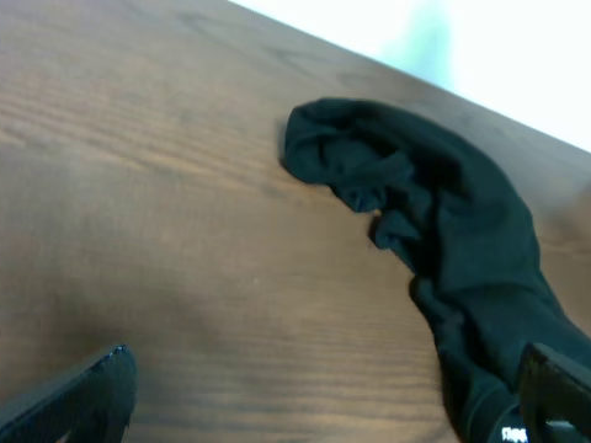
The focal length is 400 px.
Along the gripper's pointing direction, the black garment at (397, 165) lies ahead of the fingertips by 0.273 m.
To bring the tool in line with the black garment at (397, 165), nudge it right.
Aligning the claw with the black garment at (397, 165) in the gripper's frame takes 0.069 m right and 0.040 m down.
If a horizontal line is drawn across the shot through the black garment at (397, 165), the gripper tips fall below it.
